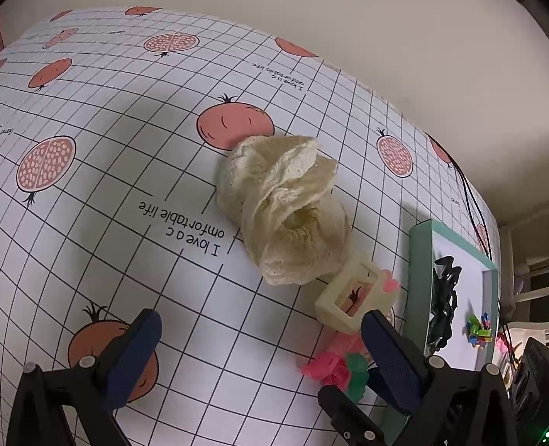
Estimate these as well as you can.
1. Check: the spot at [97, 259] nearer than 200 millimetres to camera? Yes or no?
Yes.
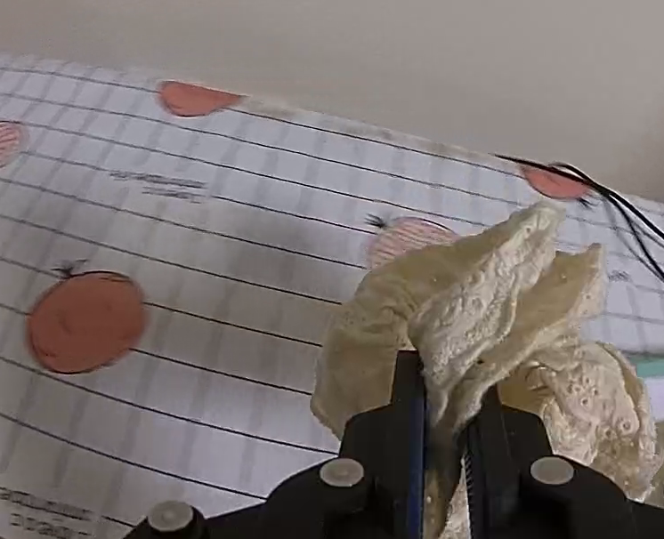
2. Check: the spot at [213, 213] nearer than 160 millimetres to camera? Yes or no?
No.
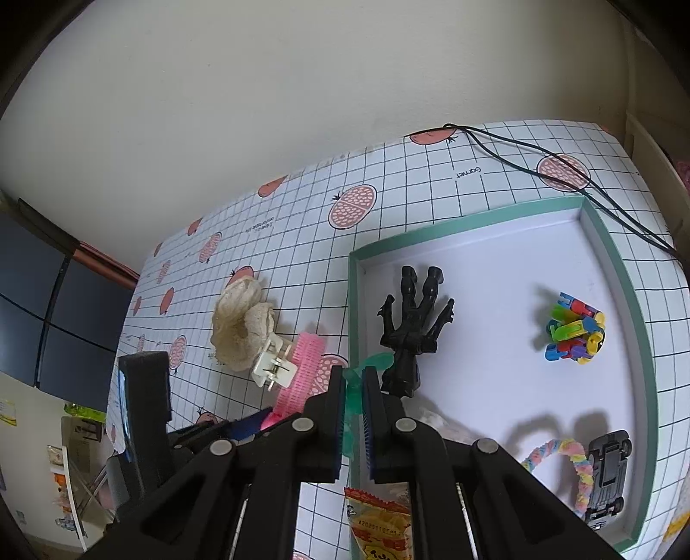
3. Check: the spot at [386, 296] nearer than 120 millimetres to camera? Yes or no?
No.
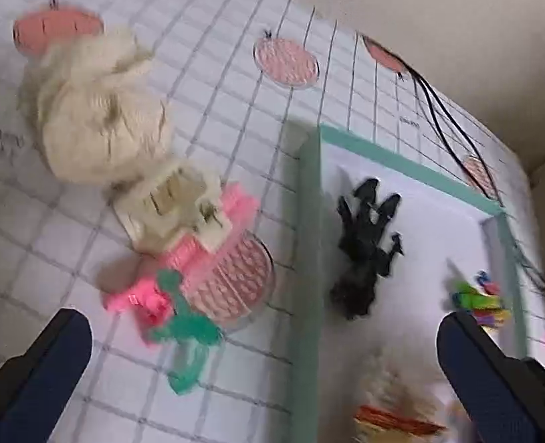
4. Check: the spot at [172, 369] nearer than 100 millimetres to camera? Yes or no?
No.
